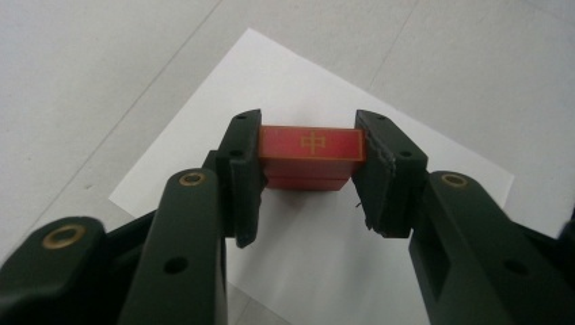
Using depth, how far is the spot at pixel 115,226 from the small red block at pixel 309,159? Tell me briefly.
About 8.7 cm, straight-line.
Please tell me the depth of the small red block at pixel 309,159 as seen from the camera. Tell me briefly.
Approximately 9.9 cm.
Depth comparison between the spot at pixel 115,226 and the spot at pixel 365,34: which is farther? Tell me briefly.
the spot at pixel 365,34
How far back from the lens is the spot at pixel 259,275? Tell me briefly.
Roughly 11.9 cm.
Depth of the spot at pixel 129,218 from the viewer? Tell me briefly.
About 12.3 cm from the camera.
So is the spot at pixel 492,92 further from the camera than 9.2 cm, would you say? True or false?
True
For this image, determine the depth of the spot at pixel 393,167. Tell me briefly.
The spot at pixel 393,167 sits about 8.0 cm away.
